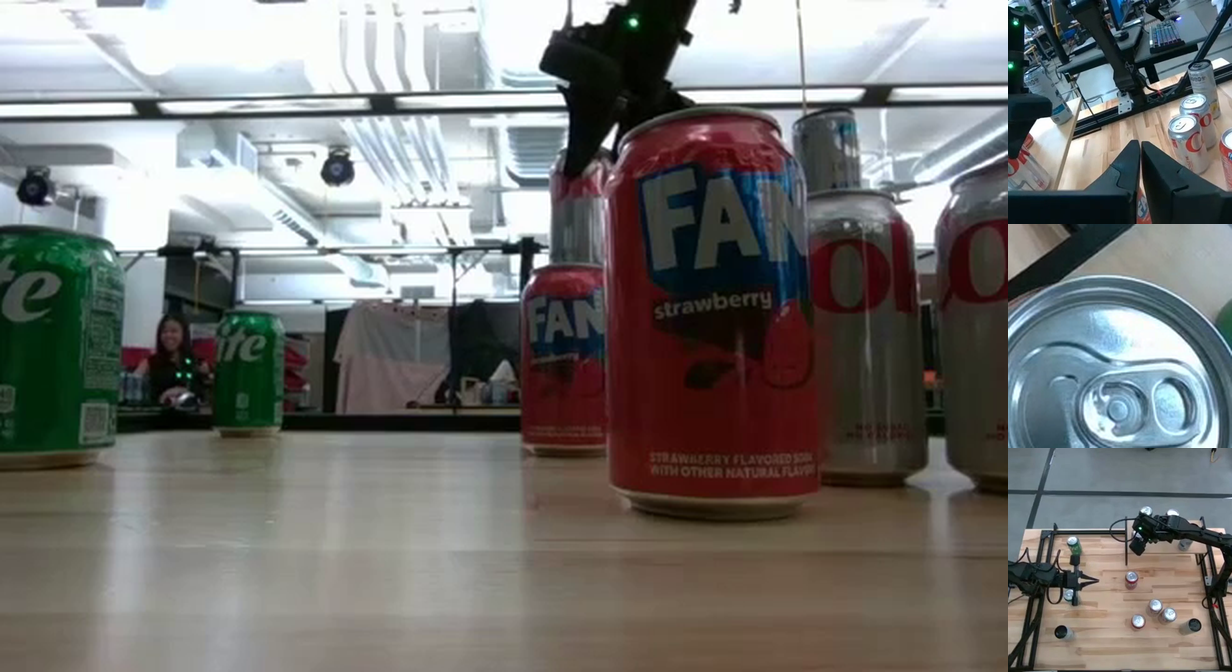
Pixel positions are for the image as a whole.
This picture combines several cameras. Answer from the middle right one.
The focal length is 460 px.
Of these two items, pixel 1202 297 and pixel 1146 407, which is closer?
pixel 1146 407

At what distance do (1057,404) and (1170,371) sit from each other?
23mm

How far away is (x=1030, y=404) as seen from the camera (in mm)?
82

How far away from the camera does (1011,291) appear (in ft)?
0.591

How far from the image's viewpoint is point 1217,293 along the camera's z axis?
0.248 metres

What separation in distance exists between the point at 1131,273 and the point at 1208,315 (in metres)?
0.044

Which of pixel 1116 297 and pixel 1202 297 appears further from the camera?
pixel 1202 297

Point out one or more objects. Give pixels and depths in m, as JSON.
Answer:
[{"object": "can", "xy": [1098, 415], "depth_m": 0.083}]

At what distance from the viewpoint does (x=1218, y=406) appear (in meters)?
0.092

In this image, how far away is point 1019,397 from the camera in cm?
8.2

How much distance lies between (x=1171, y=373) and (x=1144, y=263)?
0.157m

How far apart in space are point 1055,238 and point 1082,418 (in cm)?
33.2

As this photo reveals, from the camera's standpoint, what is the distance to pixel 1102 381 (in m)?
0.085

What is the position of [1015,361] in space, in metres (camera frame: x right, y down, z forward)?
(-0.019, 0.005, 0.084)

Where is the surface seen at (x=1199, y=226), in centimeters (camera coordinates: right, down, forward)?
(4.1, -5.7, 25.8)

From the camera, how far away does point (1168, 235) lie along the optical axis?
0.251 meters

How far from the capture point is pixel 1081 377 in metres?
0.085
